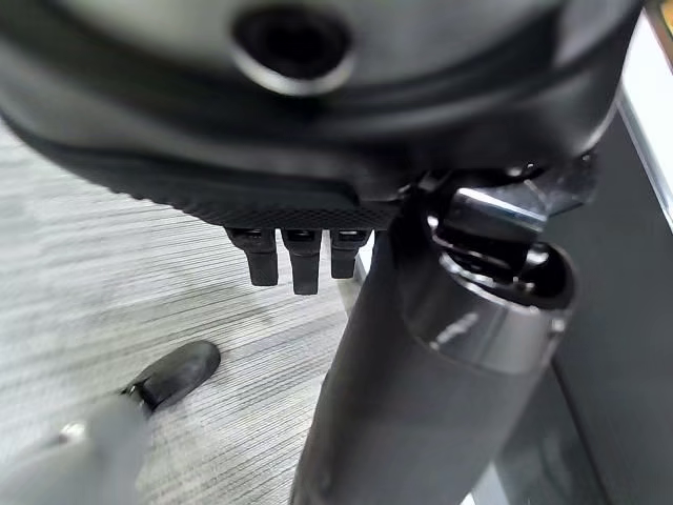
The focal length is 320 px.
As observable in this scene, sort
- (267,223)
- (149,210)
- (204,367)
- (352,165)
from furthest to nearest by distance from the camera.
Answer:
(149,210), (204,367), (267,223), (352,165)

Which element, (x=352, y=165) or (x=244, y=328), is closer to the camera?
(x=352, y=165)

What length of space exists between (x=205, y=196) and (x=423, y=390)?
0.229 ft

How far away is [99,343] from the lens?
0.524 meters

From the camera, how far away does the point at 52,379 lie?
49.3cm

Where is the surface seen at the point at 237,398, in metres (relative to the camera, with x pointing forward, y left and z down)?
(0.595, 0.214, 0.248)

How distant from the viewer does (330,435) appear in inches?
4.22

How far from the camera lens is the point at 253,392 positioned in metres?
0.608

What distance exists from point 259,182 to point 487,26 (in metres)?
0.046

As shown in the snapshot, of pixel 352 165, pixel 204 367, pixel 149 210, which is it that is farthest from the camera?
pixel 149 210

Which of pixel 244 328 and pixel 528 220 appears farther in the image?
pixel 244 328

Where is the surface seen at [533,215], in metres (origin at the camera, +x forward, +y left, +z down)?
(0.069, -0.039, -0.011)

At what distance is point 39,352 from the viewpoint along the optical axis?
49.2 cm

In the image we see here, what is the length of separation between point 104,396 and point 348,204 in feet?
2.091

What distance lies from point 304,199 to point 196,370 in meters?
0.494

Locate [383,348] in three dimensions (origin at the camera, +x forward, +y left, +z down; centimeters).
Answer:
(8.5, -0.8, 2.3)

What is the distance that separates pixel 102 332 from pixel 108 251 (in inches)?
5.37

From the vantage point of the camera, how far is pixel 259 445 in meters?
0.599

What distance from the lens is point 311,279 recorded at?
0.194 m

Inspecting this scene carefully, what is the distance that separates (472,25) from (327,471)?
0.409ft

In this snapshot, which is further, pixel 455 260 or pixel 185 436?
pixel 185 436

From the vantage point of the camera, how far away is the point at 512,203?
0.068 meters

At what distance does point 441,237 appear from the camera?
7.4 centimetres
